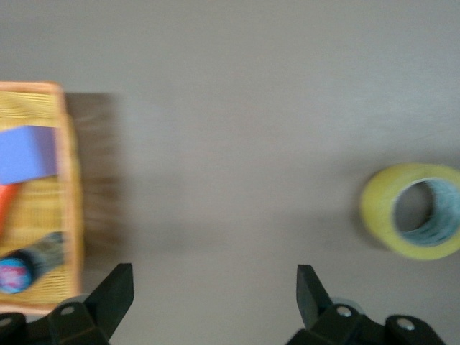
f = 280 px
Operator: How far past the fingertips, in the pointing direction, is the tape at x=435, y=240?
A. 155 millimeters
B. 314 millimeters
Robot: A. 155 millimeters
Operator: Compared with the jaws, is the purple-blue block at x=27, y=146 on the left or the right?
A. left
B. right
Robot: A. left
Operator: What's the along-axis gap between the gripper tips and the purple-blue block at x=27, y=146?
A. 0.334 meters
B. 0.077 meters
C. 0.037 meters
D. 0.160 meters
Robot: D. 0.160 meters
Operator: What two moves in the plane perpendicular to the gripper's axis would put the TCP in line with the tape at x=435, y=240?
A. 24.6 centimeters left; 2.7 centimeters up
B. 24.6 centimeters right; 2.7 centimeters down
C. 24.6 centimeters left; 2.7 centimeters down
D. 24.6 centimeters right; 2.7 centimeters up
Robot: B. 24.6 centimeters right; 2.7 centimeters down
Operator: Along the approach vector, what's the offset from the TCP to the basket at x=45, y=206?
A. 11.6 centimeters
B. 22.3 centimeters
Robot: B. 22.3 centimeters
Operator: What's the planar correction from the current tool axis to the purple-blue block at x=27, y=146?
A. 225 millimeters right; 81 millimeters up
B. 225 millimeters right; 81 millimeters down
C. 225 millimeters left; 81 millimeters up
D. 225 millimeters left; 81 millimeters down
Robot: C. 225 millimeters left; 81 millimeters up
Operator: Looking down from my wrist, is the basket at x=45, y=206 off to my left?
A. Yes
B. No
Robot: A. Yes
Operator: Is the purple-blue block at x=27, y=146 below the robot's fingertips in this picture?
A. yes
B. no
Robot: B. no
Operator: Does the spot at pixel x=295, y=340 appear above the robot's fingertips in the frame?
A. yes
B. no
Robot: B. no
